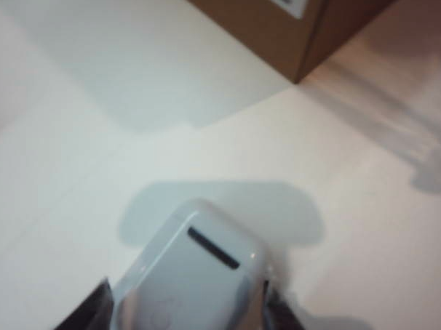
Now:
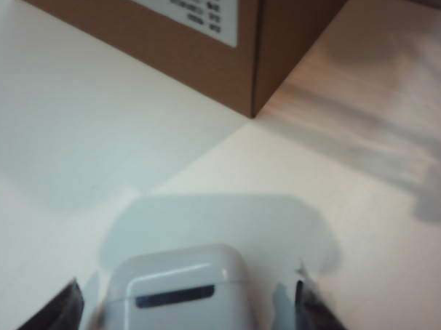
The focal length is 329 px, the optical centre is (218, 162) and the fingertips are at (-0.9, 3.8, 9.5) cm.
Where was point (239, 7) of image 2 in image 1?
out of view
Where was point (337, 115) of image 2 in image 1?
[367, 94]
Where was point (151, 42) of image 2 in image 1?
[224, 2]
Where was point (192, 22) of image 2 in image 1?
out of view
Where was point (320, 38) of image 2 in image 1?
[367, 26]
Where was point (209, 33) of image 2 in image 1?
[279, 3]
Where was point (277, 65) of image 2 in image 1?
[327, 42]
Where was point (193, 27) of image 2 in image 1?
out of view
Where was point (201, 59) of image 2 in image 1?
[265, 24]
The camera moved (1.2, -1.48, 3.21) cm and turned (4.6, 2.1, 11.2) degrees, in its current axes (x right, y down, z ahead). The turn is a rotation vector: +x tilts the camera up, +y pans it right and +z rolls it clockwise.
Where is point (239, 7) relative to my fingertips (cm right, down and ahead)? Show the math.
Same point in image 1: out of view, so can't triangulate
Depth ~ 10.6 cm
Right of the camera = (x - centre x) * depth / focal length = (239 - 218) * 10.6 / 329 = 0.7 cm
Down from the camera = (y - centre y) * depth / focal length = (7 - 162) * 10.6 / 329 = -5.0 cm
Offset = (right, down, depth) - fingertips = (0.7, -5.0, 10.6) - (-0.9, 3.8, 9.5) = (1.6, -8.8, 1.1) cm
Between the fingers? no
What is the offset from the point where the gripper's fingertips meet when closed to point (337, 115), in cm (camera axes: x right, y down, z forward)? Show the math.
Same point in image 1: (367, 94)
Lens distortion: small
With the camera's turn undone = (367, 94) rotated by (-4.6, -2.1, -11.2) degrees = (338, 96)
Disparity in y = 96 - 115 = -19 px
Pixels from centre = 96 - 162 = -66 px
Depth = (focal length * move down - pixels from centre * move ahead) / disparity = (329 * (-1.48) - (-66) * 3.21) / (-19) = (-486.92 - (-211.86)) / (-19) = -275.06 / (-19) = 14.5 cm
Right of the camera = (x - centre x) * depth / focal length = (337 - 218) * 14.5 / 329 = 5.2 cm
Down from the camera = (y - centre y) * depth / focal length = (115 - 162) * 14.5 / 329 = -2.1 cm
Offset = (right, down, depth) - fingertips = (5.2, -2.1, 14.5) - (-0.9, 3.8, 9.5) = (6.1, -5.9, 5.0) cm
Between the fingers? no
